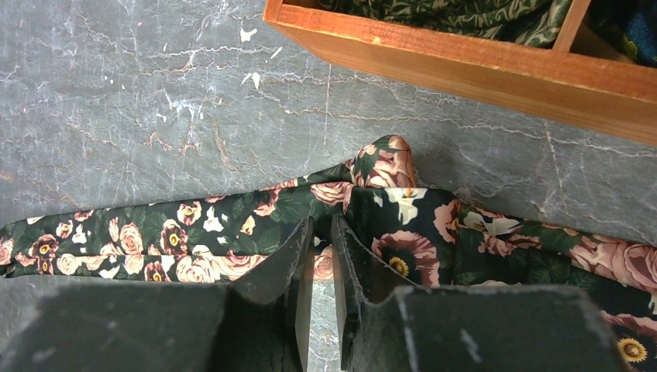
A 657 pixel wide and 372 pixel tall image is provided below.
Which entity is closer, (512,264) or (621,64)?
(621,64)

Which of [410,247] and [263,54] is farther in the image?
[263,54]

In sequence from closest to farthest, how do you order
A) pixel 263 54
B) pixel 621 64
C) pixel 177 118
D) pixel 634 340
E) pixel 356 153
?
pixel 621 64 < pixel 634 340 < pixel 356 153 < pixel 263 54 < pixel 177 118

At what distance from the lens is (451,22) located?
0.117 meters

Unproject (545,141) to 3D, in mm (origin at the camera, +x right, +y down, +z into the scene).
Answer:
(79, -16, 119)

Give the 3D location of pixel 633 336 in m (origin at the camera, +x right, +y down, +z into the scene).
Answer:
(0.094, 0.046, 0.102)

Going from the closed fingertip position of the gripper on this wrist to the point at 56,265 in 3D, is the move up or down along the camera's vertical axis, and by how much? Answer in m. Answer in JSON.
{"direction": "down", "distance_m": 0.042}

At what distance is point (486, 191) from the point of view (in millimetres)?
128

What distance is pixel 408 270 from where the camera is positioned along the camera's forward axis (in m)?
0.112

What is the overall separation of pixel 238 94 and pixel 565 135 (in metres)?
0.149

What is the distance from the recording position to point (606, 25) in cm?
10.6

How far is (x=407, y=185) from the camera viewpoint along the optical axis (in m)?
0.120

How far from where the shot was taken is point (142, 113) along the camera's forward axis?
0.707ft

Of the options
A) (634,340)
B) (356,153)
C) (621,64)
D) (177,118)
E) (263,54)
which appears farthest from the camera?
(177,118)

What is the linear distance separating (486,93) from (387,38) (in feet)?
0.135

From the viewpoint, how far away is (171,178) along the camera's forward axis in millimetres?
205

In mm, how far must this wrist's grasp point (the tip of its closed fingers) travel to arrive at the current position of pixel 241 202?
47

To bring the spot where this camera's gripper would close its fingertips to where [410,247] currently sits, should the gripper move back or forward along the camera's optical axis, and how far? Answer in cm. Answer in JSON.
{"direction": "back", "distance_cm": 3.8}

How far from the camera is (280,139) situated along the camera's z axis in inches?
6.65

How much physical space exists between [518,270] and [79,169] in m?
0.289

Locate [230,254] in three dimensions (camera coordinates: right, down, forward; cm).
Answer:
(-5.0, 3.5, 17.3)

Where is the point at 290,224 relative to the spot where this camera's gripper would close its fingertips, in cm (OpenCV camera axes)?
(-1.5, 0.0, 0.4)

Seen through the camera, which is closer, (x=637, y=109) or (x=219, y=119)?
(x=637, y=109)

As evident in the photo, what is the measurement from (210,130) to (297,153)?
60mm

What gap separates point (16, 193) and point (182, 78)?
0.726ft

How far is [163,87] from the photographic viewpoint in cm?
20.6

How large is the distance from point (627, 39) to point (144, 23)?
24.4cm
